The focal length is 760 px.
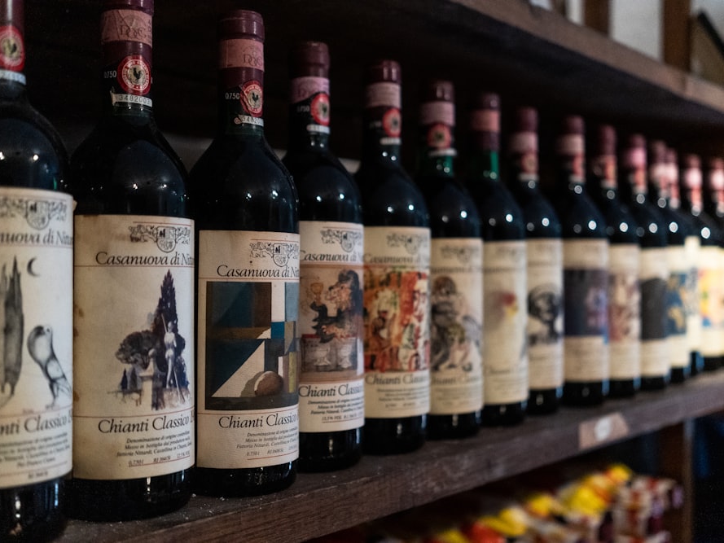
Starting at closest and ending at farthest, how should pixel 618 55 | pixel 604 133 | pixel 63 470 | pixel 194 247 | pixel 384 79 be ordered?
pixel 63 470
pixel 194 247
pixel 384 79
pixel 618 55
pixel 604 133

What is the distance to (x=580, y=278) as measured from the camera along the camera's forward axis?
1085 millimetres

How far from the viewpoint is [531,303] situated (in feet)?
3.33

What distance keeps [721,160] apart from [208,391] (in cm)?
124

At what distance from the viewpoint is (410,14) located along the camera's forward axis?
2.48 feet

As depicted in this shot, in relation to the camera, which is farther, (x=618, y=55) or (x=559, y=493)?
(x=559, y=493)

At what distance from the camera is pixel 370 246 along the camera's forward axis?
0.80 metres

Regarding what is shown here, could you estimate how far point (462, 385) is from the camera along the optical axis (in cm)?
87

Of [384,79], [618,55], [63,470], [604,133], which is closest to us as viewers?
[63,470]

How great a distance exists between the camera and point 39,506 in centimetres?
50

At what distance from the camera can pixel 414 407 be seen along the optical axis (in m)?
0.81

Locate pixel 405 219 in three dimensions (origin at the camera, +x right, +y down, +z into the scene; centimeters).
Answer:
(5, -6, 80)

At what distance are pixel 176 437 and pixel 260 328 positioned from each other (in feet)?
0.36

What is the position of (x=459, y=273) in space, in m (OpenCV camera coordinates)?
(0.11, 0.00, 0.87)

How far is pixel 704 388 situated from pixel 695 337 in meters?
0.13

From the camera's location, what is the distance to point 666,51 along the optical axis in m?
1.44

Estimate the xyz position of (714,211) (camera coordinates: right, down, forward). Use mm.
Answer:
(705, -121, 1509)

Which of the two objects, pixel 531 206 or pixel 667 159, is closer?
pixel 531 206

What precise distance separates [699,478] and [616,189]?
794 millimetres

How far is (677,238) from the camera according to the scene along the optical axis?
131 cm

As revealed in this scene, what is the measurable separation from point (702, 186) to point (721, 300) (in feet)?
0.92

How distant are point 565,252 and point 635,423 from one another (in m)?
0.26

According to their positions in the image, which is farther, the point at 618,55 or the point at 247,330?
the point at 618,55
